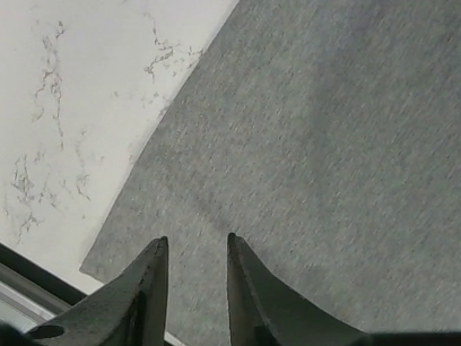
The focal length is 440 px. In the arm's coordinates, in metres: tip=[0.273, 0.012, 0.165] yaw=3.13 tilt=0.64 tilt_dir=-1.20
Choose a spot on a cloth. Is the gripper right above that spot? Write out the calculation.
Cloth: pixel (361, 126)
Spot straight below the gripper: (261, 155)
Offset right in the picture ≈ 0.061 m
Offset up in the picture ≈ 0.022 m
Picture right, in the arm's axes = (cos(yaw), sin(yaw)) = (cos(3.13), sin(3.13)) = (-1.000, 0.012)
Picture up, in the arm's axes = (-sin(yaw), cos(yaw)) = (-0.012, -1.000)
Move = offset right · picture right + offset up · picture up = 0.061 · (-1.000, 0.012) + 0.022 · (-0.012, -1.000) = (-0.061, -0.021) m
New position = tip + move = (0.273, 0.012) + (-0.061, -0.021) = (0.212, -0.009) m
Distance to move = √((-0.061)² + (-0.021)²) = 0.065 m
Lined up (within 0.02 m)? 0.065 ≥ 0.02, so no
